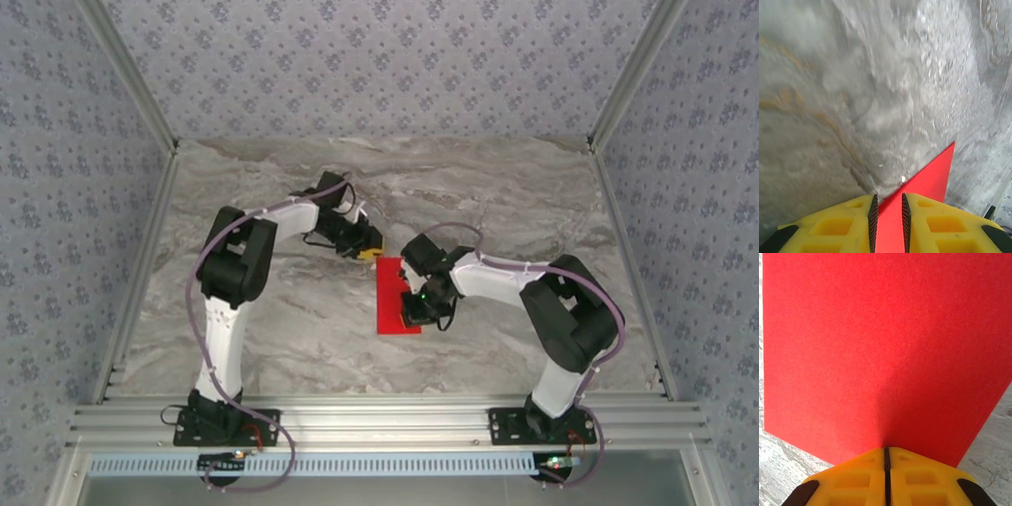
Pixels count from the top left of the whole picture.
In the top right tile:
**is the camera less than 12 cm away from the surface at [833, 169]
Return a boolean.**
True

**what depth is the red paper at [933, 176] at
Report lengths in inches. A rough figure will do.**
Approximately 6 in.

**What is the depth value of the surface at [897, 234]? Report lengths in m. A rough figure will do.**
Approximately 0.13 m.

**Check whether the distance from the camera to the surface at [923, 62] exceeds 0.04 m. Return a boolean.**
True

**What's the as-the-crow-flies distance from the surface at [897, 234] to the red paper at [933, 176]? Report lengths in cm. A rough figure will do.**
Approximately 4 cm.

